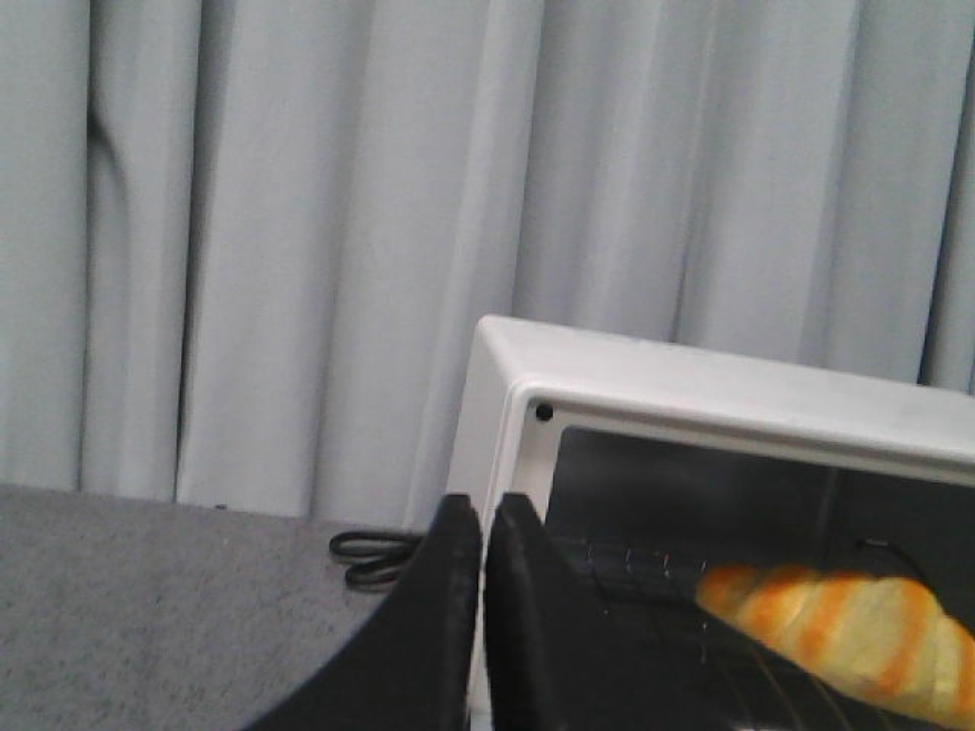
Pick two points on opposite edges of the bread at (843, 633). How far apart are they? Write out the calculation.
Physical size ≈ 5.5 cm
Edge pixels: (827, 686), (861, 575)
Size in pixels = √((861 − 827)² + (686 − 575)²) = 116 px
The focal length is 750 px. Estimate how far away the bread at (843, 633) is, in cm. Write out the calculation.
Depth = focal length × physical size ÷ size in pixels = 750 × 5.5 ÷ 116 = 35.6 cm
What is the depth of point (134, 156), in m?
0.56
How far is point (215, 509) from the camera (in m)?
0.62
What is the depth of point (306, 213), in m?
0.58
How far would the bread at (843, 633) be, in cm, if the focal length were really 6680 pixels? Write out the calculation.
Depth = focal length × physical size ÷ size in pixels = 6680 × 5.5 ÷ 116 = 316.7 cm
